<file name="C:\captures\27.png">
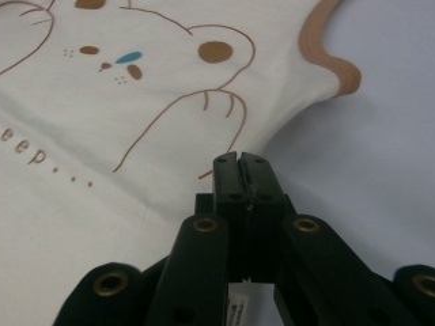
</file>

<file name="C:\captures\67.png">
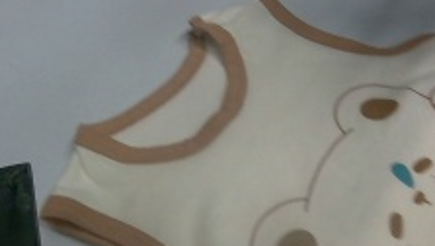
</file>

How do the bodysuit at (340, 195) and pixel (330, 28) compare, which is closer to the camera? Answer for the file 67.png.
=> The bodysuit at (340, 195).
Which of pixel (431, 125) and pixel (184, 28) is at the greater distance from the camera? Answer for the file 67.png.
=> Pixel (184, 28).
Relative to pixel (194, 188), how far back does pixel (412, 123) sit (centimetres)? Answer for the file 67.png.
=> 3.5 cm.
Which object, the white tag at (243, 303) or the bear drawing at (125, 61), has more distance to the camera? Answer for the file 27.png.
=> The bear drawing.
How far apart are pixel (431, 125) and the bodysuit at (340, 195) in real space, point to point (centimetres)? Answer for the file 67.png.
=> 8.1 cm.
